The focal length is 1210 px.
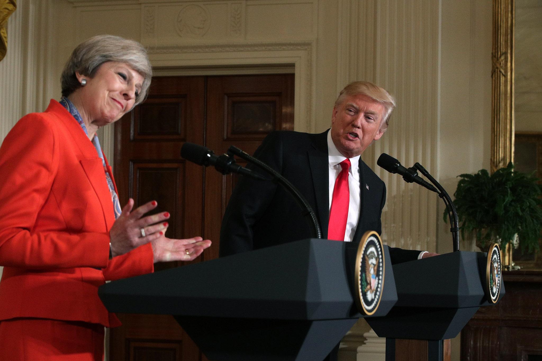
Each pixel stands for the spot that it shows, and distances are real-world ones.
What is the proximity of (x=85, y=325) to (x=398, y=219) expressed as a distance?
631 cm

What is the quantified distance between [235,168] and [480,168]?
645 centimetres

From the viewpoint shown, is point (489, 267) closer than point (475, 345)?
Yes

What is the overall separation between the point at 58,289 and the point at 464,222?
233 inches

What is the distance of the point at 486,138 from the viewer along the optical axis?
9047mm

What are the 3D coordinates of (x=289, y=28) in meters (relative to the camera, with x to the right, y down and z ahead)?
(0.15, -1.23, 9.77)

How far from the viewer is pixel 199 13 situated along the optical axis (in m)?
10.0

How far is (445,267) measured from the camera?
3.94 metres

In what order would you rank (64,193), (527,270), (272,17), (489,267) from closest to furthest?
1. (64,193)
2. (489,267)
3. (527,270)
4. (272,17)

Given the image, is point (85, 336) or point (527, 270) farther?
point (527, 270)

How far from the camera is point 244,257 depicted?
2283 millimetres

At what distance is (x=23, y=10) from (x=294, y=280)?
798cm

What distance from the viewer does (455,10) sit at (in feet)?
30.3

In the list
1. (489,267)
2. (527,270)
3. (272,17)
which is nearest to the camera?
(489,267)

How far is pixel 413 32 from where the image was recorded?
919 cm

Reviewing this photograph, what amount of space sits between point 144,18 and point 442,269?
21.5 feet

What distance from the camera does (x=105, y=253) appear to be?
101 inches

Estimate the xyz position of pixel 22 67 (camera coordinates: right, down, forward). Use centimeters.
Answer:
(-201, -91, 974)

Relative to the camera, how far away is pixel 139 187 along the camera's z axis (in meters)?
10.3

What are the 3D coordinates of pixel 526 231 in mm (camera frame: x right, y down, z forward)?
(1698, 338, 8031)

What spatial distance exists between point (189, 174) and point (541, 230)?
10.1 ft

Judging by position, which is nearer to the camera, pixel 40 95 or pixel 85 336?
pixel 85 336

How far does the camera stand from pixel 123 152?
33.9ft
